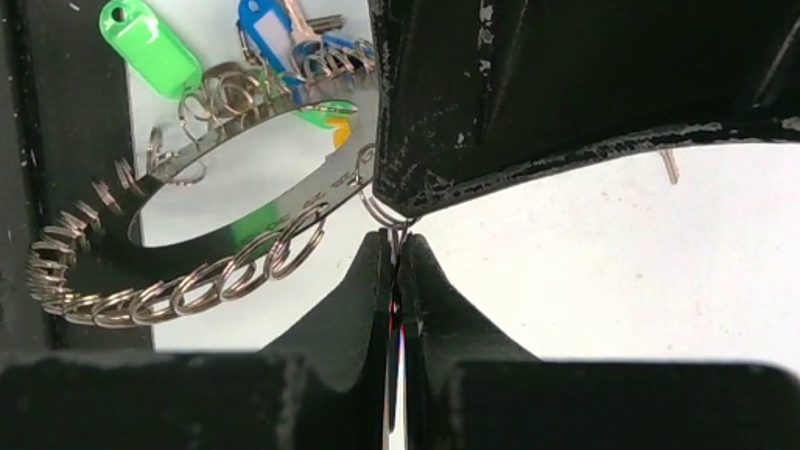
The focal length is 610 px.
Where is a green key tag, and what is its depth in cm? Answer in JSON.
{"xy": [134, 31], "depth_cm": 25.4}
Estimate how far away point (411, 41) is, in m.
0.12
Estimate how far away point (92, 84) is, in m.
0.26
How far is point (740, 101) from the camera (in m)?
0.07
